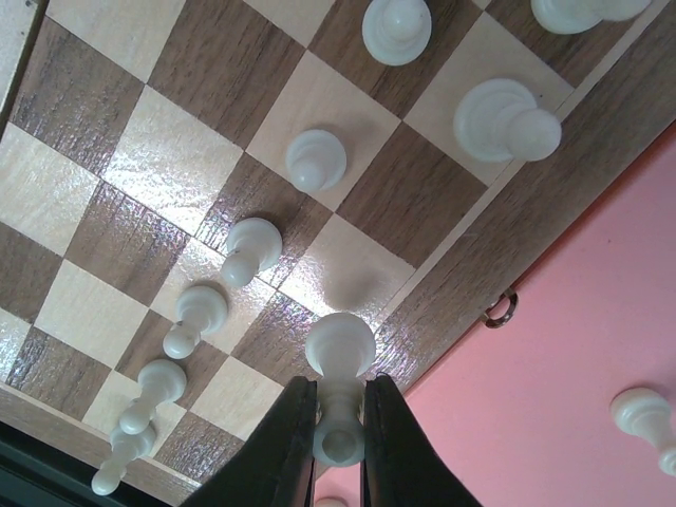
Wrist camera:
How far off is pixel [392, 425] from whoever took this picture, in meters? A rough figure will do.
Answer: 0.07 meters
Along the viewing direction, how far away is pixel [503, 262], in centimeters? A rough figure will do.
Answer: 12 centimeters
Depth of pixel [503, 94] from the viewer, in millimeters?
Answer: 96 millimeters
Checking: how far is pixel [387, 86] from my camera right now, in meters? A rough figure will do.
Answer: 0.10 meters
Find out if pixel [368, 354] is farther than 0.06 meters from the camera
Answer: Yes
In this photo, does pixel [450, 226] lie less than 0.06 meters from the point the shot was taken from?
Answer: No
